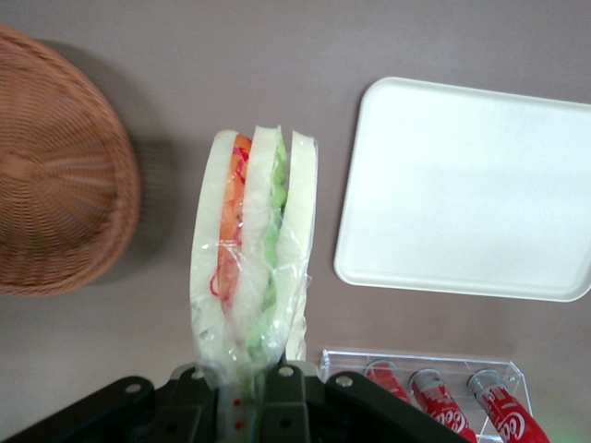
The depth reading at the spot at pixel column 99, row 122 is 0.39 m.
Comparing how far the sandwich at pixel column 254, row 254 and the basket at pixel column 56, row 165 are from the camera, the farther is the basket.
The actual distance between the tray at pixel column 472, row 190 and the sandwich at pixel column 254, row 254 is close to 0.41 m.
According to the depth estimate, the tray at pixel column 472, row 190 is 0.46 m from the camera.
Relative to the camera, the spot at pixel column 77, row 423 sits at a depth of 0.09 m.
